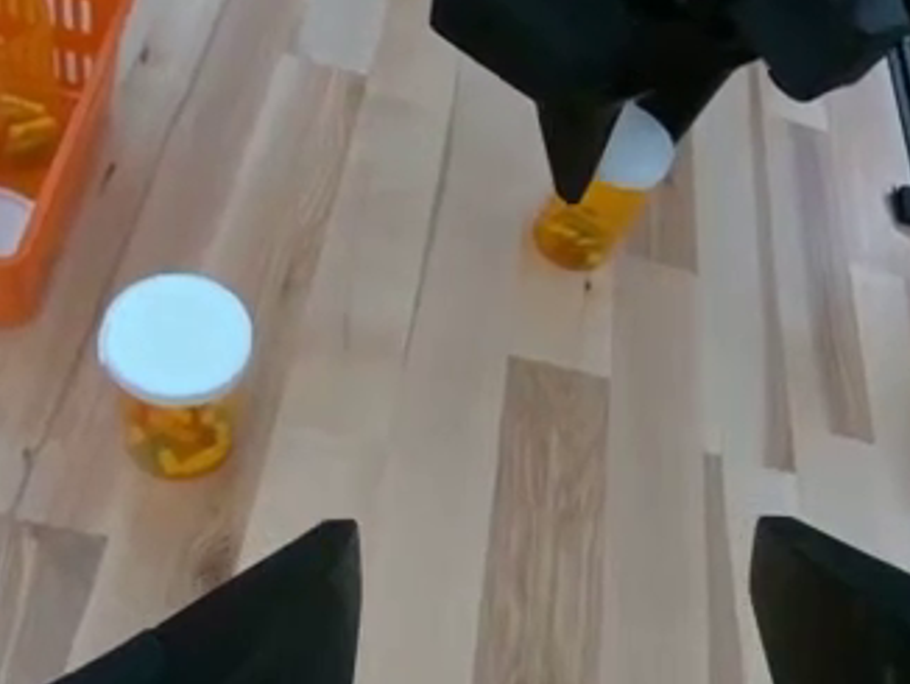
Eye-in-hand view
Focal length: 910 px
With the camera's rightward direction counted as positive, is the sideways correction the gripper needs to line up with the pill bottle at x=177, y=333 positive or negative?
Negative
Seen from the wrist camera, if the gripper carried a box over to the round white cap at x=640, y=146, which way would the gripper move, right or left?
Right
Ranked by vertical place in the image, with rank 1 nearest the top edge, which of the pill bottle at x=177, y=333 or the round white cap at x=640, y=146 has the lower-numbered rank?
The round white cap
If the round white cap at x=640, y=146 tows the pill bottle at x=177, y=333 behind it, which way is the pair heading in the image, right or left?
Right
